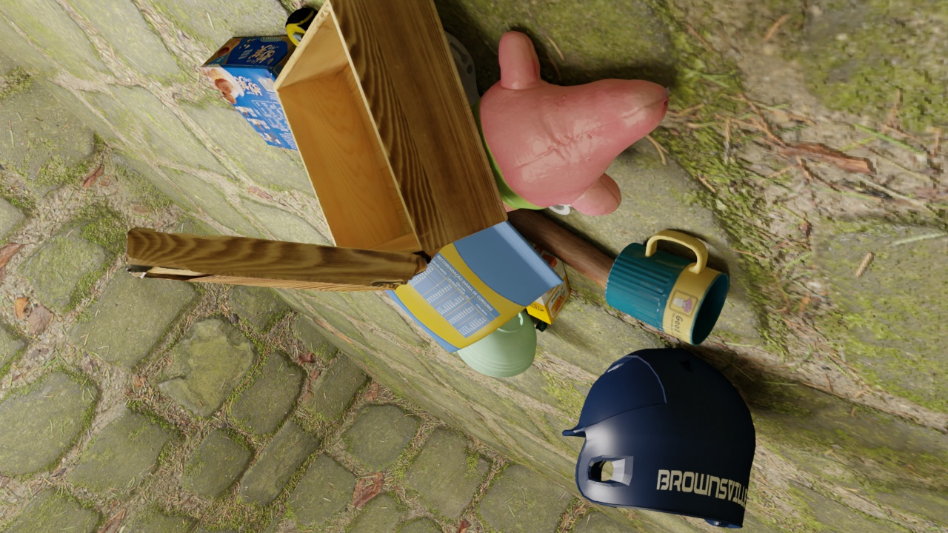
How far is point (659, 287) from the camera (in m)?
0.688
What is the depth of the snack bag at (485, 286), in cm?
88.6
